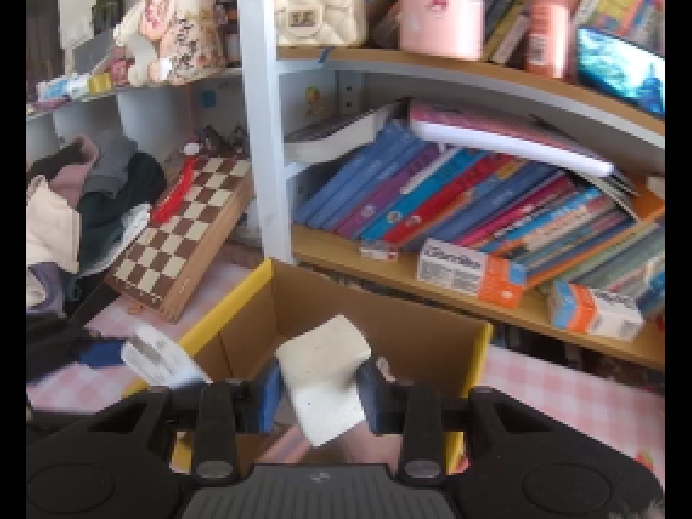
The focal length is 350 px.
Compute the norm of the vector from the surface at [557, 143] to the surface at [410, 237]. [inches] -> 9.6 inches
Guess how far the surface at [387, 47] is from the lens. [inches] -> 14.7 inches
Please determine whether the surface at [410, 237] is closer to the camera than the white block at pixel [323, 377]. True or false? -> false
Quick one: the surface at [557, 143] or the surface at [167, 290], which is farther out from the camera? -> the surface at [167, 290]
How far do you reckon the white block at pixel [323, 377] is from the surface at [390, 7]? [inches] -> 16.7 inches
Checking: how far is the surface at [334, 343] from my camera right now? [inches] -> 5.6 inches
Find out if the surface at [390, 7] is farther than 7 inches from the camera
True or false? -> true
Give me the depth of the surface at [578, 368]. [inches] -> 19.3 inches
